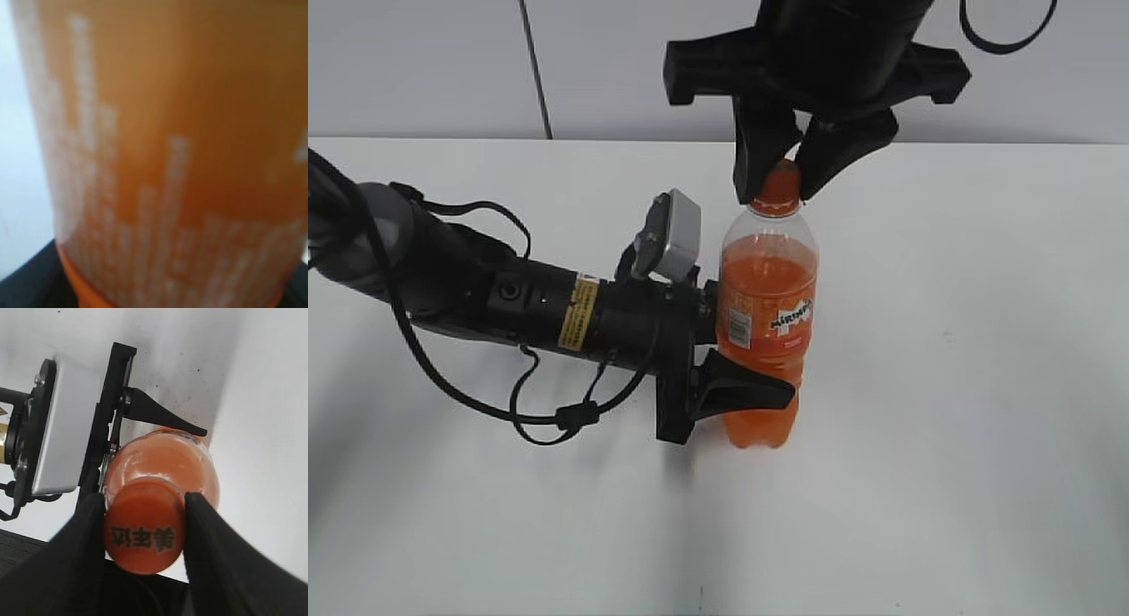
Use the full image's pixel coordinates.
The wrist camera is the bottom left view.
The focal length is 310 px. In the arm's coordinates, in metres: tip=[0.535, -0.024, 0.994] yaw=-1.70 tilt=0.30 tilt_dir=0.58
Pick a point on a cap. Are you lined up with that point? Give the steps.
Cap: pixel (144, 535)
Spot straight below the gripper: (146, 516)
Offset right in the image ≈ 0.000 m
Offset up in the image ≈ -0.007 m
Image right, in the arm's axes = (cos(yaw), sin(yaw)) = (cos(-1.70), sin(-1.70)) = (-0.129, -0.992)
Image up, in the arm's axes = (-sin(yaw), cos(yaw)) = (0.992, -0.129)
Move = offset right × image right + offset up × image up = 0.000 × (-0.129, -0.992) + (-0.007) × (0.992, -0.129) = (-0.007, 0.001) m
Goal = tip + move = (0.535, -0.024) + (-0.007, 0.001) = (0.528, -0.023) m
Length of the move = √((-0.007)² + 0.001²) = 0.007 m
Lined up (within 0.02 m)? 0.007 < 0.02, so yes
